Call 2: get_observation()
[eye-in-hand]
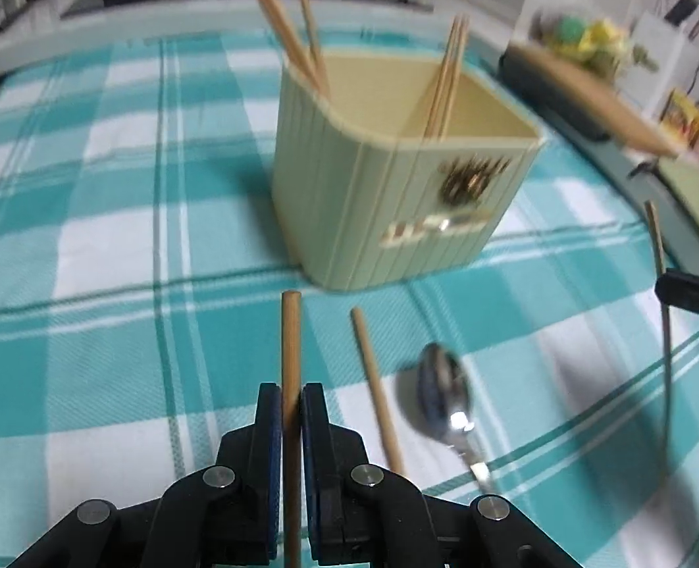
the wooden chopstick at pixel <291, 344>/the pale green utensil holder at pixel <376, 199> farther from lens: the pale green utensil holder
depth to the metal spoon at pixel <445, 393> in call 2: 0.225 meters
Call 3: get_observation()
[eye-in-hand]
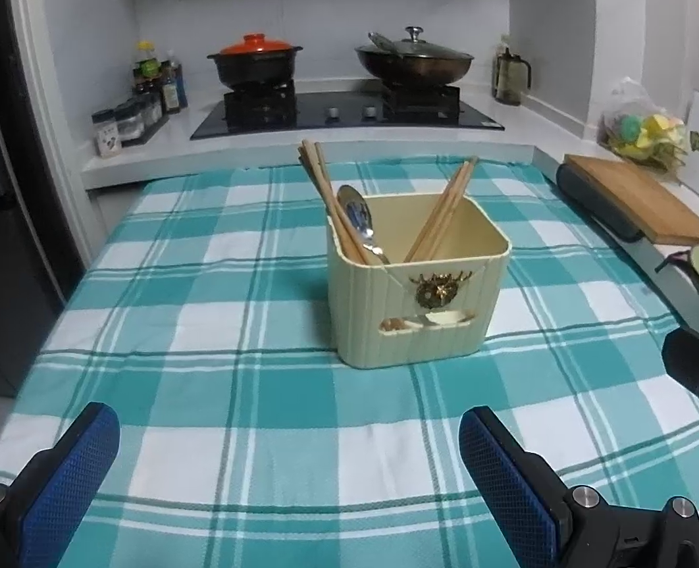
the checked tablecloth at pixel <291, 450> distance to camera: 0.323 meters
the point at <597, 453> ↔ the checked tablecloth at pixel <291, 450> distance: 0.291 meters
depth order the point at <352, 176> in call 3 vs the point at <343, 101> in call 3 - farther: the point at <343, 101> in call 3
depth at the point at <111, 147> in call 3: 0.777 meters
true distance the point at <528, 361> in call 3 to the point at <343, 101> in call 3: 0.926 meters
